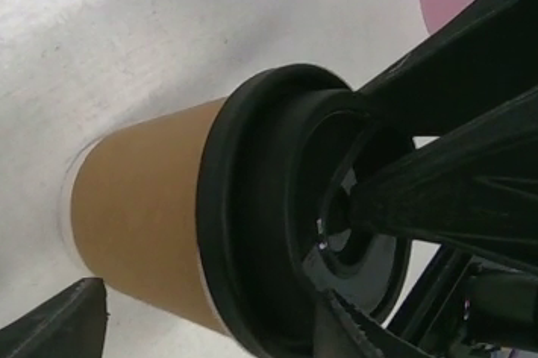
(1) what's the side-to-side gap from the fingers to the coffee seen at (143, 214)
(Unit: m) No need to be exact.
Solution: For the coffee seen at (143, 214): 0.02 m to the left.
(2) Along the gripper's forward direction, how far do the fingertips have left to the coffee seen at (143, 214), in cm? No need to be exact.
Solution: That'd be 3 cm.
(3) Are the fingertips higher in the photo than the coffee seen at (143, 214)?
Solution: No.
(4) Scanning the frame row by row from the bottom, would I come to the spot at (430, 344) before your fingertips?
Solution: Yes.
